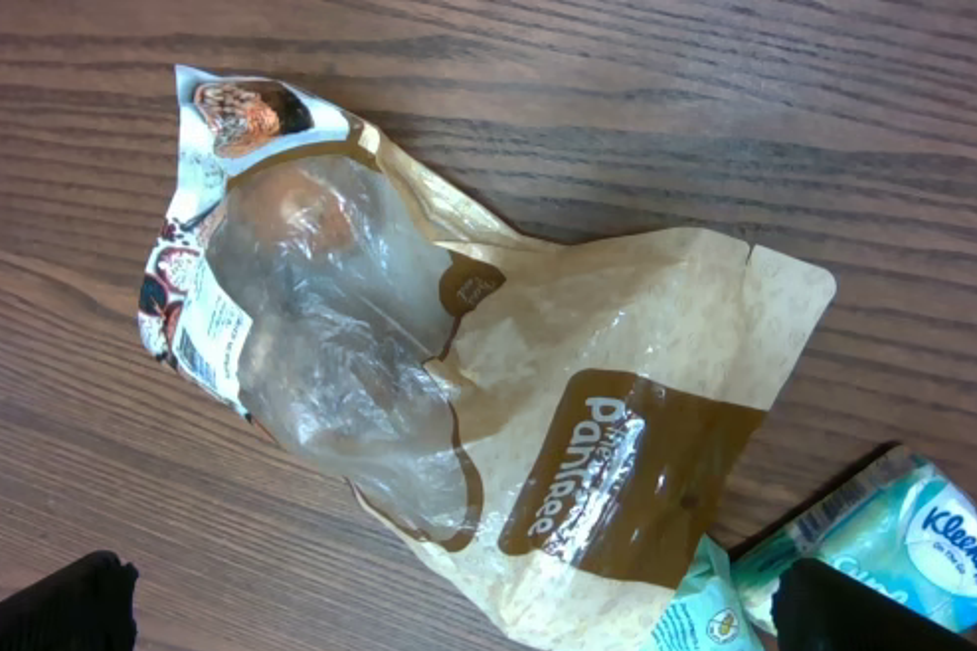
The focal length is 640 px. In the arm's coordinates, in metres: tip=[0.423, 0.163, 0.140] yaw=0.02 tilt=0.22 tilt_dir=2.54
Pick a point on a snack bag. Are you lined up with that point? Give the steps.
Snack bag: pixel (527, 382)
Going straight down, the gripper lands at: (530, 386)
Gap right in the picture: about -0.001 m
Gap up in the picture: about 0.000 m
Picture right, in the arm's axes = (cos(yaw), sin(yaw)) = (cos(0.02), sin(0.02)) = (1.000, 0.020)
Picture up, in the arm's axes = (-sin(yaw), cos(yaw)) = (-0.020, 1.000)
Move = gap right * picture right + gap up * picture up = -0.001 * (1.000, 0.020) + 0.000 * (-0.020, 1.000) = (-0.001, 0.000) m
Goal = tip + move = (0.423, 0.163) + (-0.001, 0.000) = (0.422, 0.163) m
Length of the move = sqrt((-0.001)^2 + 0.000^2) = 0.001 m
Lined up (within 0.02 m)? 0.001 < 0.02, so yes
